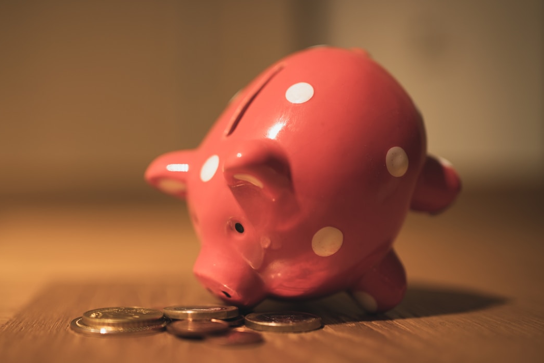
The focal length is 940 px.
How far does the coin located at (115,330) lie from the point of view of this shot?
10.0 inches
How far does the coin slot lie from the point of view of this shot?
11.3 inches
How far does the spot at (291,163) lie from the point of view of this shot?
10.4 inches
